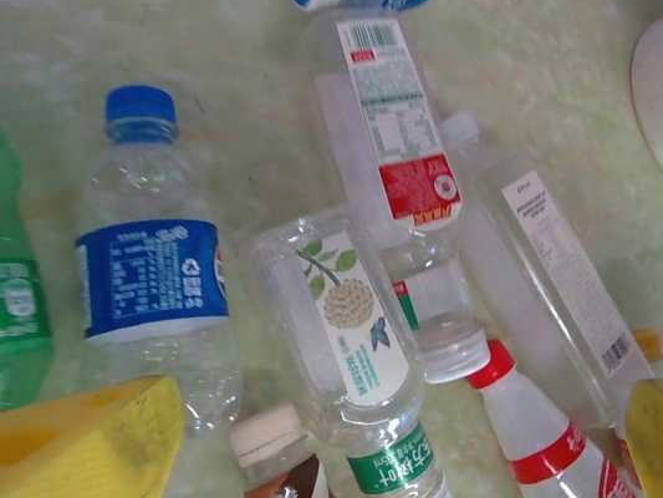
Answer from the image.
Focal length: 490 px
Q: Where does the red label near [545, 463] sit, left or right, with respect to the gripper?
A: right
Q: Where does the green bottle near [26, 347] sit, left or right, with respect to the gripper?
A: left
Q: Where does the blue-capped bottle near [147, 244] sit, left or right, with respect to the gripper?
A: left
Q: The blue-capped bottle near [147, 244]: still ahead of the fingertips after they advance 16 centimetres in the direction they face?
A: no
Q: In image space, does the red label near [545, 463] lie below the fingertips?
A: yes
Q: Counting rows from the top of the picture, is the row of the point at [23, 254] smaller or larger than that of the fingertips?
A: smaller
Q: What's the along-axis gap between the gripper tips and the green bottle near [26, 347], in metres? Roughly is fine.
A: roughly 0.06 metres
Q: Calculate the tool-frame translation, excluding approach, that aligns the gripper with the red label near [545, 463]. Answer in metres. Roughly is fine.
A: right: 0.08 metres / down: 0.18 metres
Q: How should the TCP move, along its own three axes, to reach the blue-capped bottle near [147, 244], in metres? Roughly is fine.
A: left: 0.10 metres / down: 0.03 metres / forward: 0.09 metres
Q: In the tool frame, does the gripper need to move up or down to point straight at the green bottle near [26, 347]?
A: down
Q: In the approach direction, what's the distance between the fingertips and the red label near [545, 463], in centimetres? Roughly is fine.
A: roughly 10 centimetres
